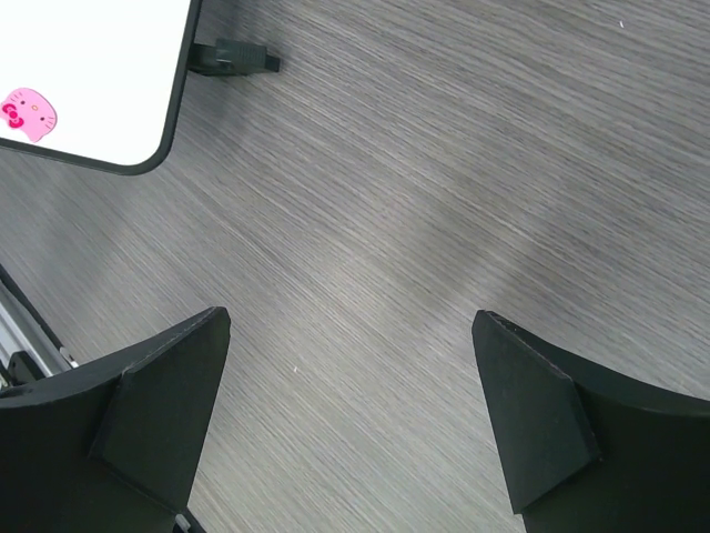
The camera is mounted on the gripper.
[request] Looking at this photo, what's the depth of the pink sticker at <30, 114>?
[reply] Its depth is about 24.6 centimetres.
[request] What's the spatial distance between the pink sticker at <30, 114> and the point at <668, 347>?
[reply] Around 35.6 centimetres.
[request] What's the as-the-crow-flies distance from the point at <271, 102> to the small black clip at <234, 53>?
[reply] Best guess: 3.7 centimetres.
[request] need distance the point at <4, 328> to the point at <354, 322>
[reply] Straight line: 44.2 centimetres.
